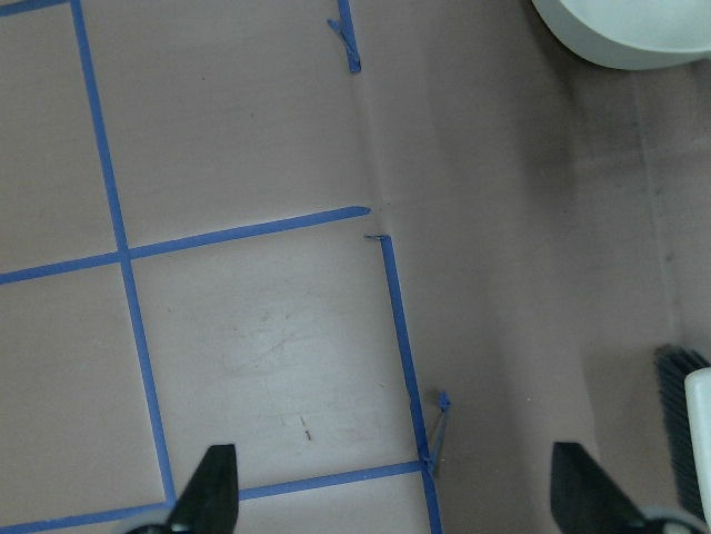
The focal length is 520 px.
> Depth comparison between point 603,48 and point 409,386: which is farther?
Point 409,386.
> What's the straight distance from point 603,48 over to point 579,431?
32.3 cm.
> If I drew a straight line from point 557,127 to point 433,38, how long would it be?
13.5 cm.
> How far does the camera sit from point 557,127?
45.6 cm.
